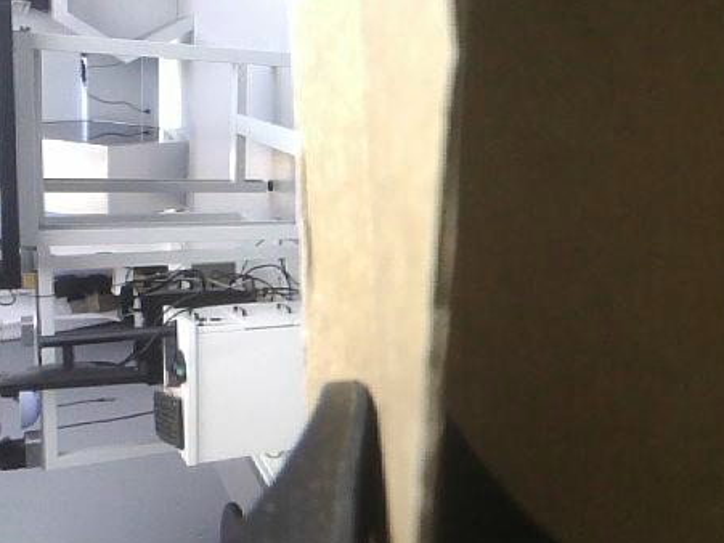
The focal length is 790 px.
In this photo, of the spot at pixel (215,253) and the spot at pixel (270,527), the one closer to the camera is the spot at pixel (270,527).
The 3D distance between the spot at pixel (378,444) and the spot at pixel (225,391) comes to 2.32 metres.
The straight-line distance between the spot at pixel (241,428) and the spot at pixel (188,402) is 0.19 metres.
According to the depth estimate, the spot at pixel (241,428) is 2.42 metres from the camera.
